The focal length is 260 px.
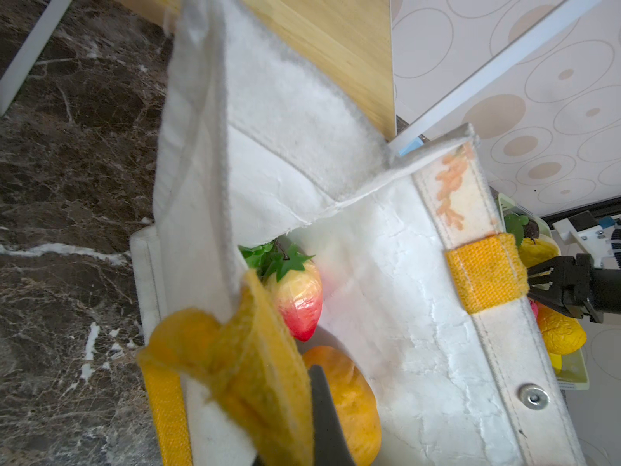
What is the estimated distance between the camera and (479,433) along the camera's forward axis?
19.2 cm

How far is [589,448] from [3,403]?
1.012m

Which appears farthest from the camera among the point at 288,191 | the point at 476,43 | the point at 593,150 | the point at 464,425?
the point at 593,150

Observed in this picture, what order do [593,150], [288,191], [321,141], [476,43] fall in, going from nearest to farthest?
[321,141] < [288,191] < [476,43] < [593,150]

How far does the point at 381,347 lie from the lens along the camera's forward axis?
8.84 inches

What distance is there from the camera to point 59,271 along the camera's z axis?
201 millimetres

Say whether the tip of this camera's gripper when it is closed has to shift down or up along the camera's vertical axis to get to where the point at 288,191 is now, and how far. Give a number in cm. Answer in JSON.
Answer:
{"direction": "up", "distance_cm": 7.1}

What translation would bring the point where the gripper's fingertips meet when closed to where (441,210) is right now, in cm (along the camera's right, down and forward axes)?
(7.7, -6.2, 5.3)

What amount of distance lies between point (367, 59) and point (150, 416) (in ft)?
1.073

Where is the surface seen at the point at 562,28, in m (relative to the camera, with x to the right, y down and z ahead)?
(0.112, -0.085, 0.120)

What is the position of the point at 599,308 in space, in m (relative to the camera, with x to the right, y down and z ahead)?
(0.398, 0.098, 0.374)

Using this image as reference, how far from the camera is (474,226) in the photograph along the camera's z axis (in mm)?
145

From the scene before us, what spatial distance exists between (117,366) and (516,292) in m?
0.288

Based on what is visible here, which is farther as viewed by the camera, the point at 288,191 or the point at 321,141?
the point at 288,191

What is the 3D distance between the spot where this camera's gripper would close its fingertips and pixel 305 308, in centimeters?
12.0

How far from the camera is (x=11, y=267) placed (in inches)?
7.35

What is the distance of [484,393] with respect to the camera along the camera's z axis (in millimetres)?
184

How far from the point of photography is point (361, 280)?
21.4cm

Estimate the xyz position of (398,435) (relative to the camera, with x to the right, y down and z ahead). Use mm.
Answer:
(76, 164, 228)

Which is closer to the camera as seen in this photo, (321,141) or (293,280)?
(321,141)

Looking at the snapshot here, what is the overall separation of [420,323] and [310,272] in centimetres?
9.1

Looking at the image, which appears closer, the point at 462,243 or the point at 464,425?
the point at 462,243

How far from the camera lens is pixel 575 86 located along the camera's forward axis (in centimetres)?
46.6

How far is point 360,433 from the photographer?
189mm

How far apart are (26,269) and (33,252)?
0.041 feet

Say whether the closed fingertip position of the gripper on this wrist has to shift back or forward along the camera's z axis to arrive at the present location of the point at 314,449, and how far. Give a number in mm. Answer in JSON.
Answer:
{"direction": "back", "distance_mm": 34}

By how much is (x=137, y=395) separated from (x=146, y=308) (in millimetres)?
64
